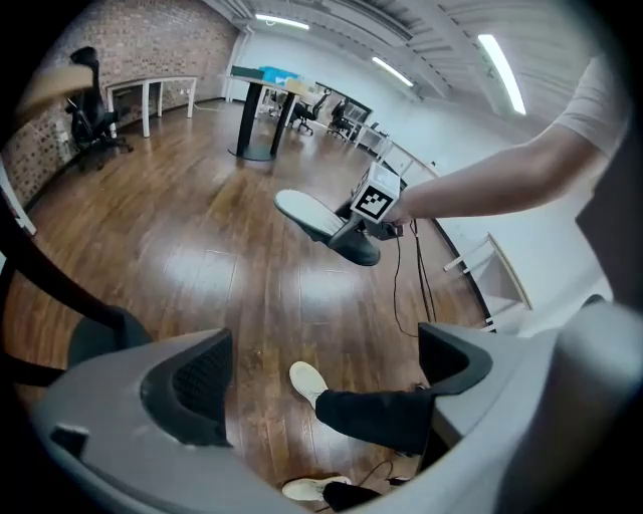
ok so pixel 266,201 and pixel 423,258, which one is further away from the camera in this shot
Answer: Pixel 423,258.
ok so the held slipper @ 318,221 and pixel 378,215, which one is further away from the camera in this shot
Answer: The held slipper @ 318,221.
ok so pixel 389,267 and pixel 401,159, which one is further away from the camera in this shot
Answer: Pixel 401,159.
ok so pixel 245,152 and pixel 223,241, which one is further away from the camera in this shot
Answer: Pixel 245,152.
Let me check the distance from the held slipper @ 318,221 to pixel 401,159. [cm]
Answer: 574 cm.
Find the distance between pixel 378,215 and pixel 266,201. [cm]
Answer: 106 cm.
Give an estimate of the distance between pixel 223,241 and pixel 423,258. [cm]
Answer: 214 cm.
Let me check the distance from pixel 389,267 to pixel 245,152. [cm]
Answer: 198 cm.
